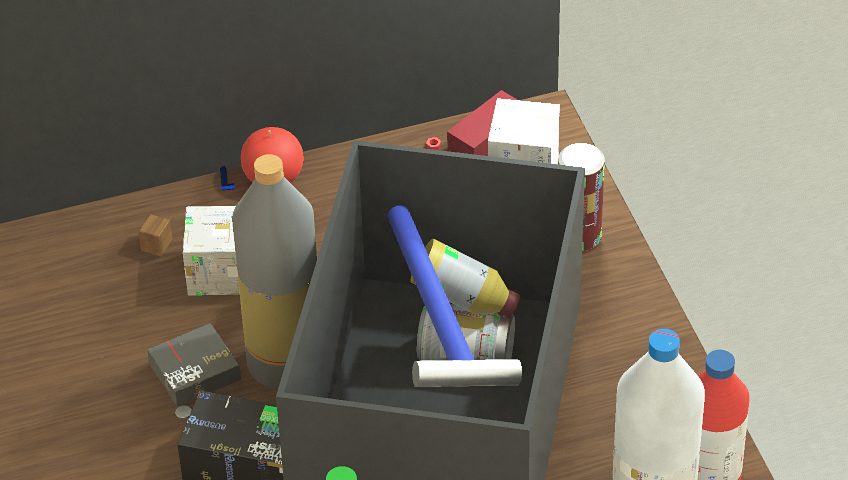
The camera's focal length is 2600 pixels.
- Depth estimate for point column 823, row 199, please.
A) 4.21m
B) 6.49m
- A) 4.21m
- i need the depth for the bottle at column 272, row 266
A) 4.79m
B) 2.79m
- B) 2.79m
- What's the camera depth reading for the box at column 194, row 364?
A) 1.63m
B) 2.93m
- B) 2.93m
- Depth reading at point column 531, row 225?
A) 2.93m
B) 6.31m
- A) 2.93m
- Is point column 731, row 360 less than 2m out from the lens?
A) No
B) Yes
- A) No
- How far does the block at column 155, row 235 lie from the point of view of this shot?
A) 3.06m
B) 4.79m
- A) 3.06m
- Which of these is closer to the viewer: point column 279, row 471 or point column 613, row 128?
A) point column 279, row 471
B) point column 613, row 128
- A) point column 279, row 471
- Tell me the distance from the camera to point column 363, row 456.
A) 2.68m
B) 1.32m
- A) 2.68m
